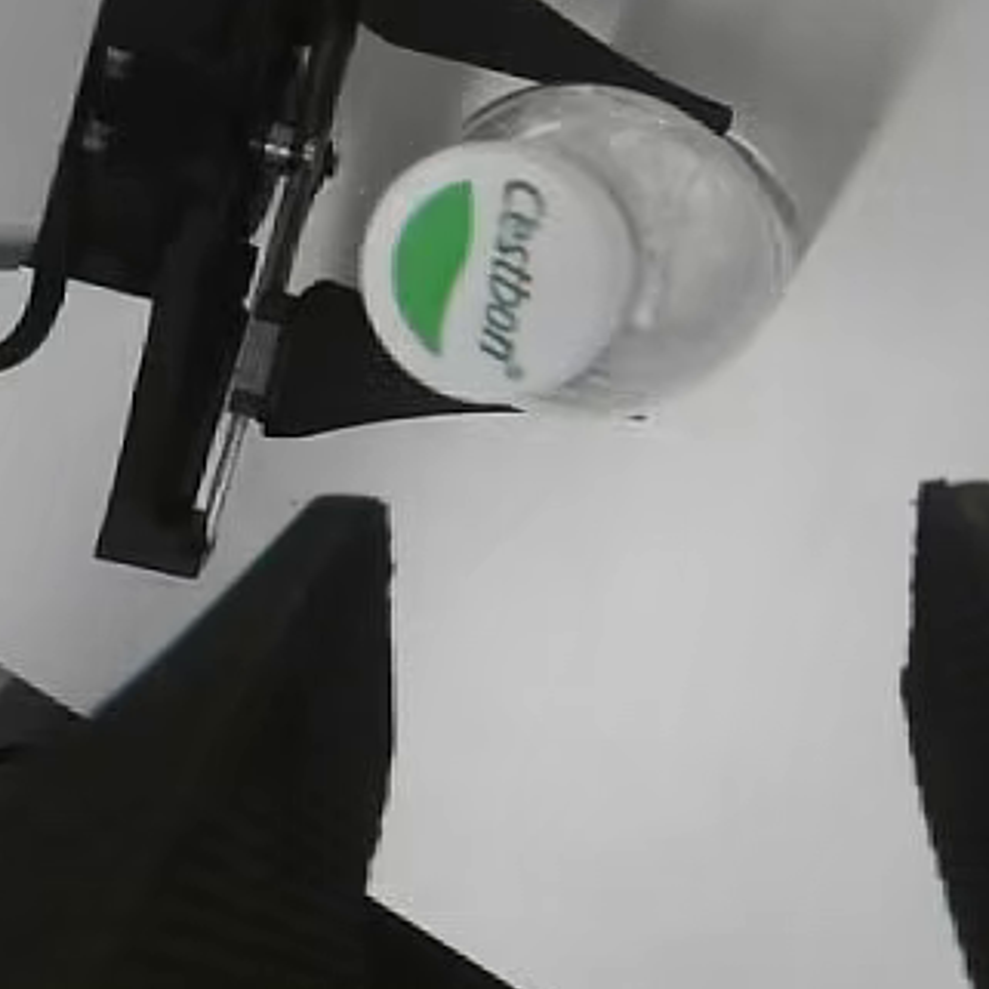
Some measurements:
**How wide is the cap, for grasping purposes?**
3.4 cm.

